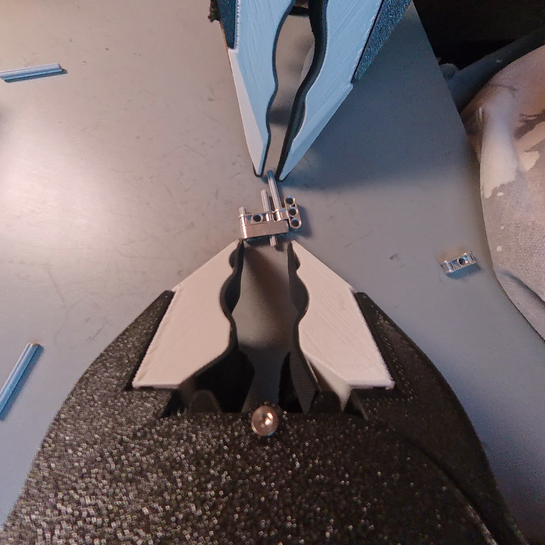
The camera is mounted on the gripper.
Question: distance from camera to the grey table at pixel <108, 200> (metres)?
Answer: 0.155

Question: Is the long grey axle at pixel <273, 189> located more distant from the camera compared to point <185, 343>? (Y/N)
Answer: Y

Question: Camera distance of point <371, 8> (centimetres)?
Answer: 10.6

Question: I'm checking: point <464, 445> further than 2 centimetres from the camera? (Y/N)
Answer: Y

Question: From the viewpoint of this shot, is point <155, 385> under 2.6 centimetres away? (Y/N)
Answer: N

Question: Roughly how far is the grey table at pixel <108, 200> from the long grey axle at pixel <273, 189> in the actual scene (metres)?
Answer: 0.109

